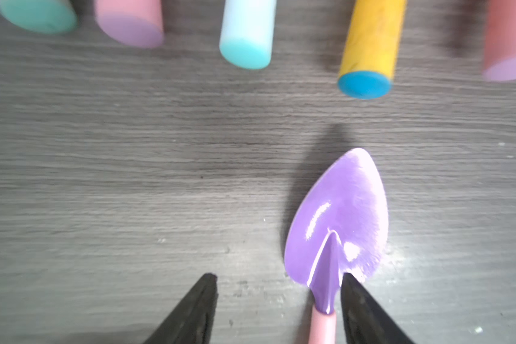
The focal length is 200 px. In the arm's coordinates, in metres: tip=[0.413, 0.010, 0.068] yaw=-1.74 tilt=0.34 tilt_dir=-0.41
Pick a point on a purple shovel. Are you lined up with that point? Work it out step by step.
Purple shovel: pixel (339, 217)
Going straight down, the gripper lands at: (268, 238)
Error right in the image ≈ 0.046 m
Error up in the image ≈ 0.018 m
Image right, in the arm's axes = (cos(yaw), sin(yaw)) = (cos(-1.74), sin(-1.74)) = (-0.168, -0.986)
Image up, in the arm's axes = (-sin(yaw), cos(yaw)) = (0.986, -0.168)
Move = error right · image right + error up · image up = 0.046 · (-0.168, -0.986) + 0.018 · (0.986, -0.168) = (0.010, -0.048) m
New position = tip + move = (0.413, 0.010) + (0.010, -0.048) = (0.423, -0.038) m
Length of the move = √(0.010² + (-0.048)²) = 0.049 m
Lined up (within 0.02 m)? 0.049 ≥ 0.02, so no
